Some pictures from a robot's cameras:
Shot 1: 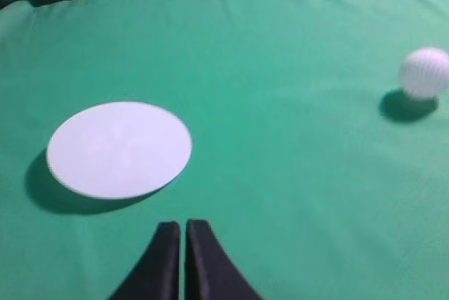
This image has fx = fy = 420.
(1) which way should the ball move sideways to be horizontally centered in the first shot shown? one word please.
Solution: Left.
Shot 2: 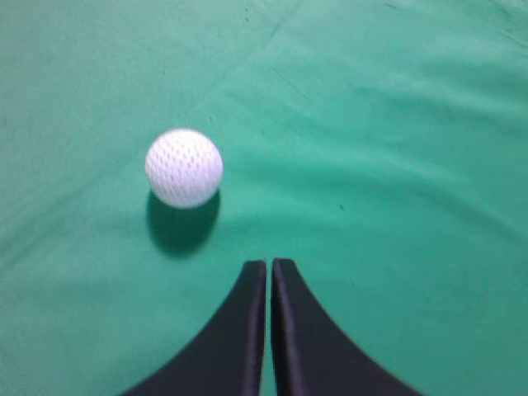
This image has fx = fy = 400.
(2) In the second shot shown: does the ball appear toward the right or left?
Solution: Left.
